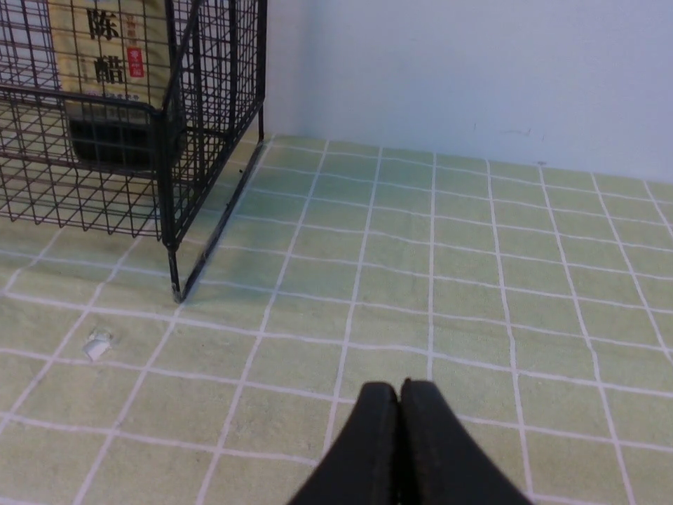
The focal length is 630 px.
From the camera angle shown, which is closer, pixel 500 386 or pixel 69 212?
pixel 500 386

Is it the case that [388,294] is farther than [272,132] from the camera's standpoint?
No

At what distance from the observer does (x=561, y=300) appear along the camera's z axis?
1.367 ft

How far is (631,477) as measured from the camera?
0.300 metres

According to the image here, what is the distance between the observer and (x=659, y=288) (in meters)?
0.440

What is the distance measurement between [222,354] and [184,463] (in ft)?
0.236

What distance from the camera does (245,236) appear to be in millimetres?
452

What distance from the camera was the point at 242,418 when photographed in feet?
1.036

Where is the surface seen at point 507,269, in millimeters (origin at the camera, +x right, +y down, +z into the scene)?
(121, 12, 442)

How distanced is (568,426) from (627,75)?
34.5 cm

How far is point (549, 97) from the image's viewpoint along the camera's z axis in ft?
1.811

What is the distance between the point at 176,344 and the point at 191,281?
0.055 m

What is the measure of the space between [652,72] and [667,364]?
28.1 centimetres

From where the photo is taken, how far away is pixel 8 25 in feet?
1.799

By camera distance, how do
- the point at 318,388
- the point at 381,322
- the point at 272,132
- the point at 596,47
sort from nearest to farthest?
the point at 318,388 → the point at 381,322 → the point at 596,47 → the point at 272,132

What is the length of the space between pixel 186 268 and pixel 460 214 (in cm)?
21.8

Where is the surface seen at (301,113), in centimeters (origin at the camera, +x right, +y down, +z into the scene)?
(-3.2, -12.6, 58.3)

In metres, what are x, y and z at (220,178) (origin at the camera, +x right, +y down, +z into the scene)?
(-0.091, -0.058, 0.512)

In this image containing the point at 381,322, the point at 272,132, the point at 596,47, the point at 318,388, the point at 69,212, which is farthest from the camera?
the point at 272,132

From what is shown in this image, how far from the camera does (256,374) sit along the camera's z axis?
0.342 meters

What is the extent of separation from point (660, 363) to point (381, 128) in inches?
12.55

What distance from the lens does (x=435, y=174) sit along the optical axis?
0.555m

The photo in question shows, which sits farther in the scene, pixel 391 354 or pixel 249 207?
pixel 249 207
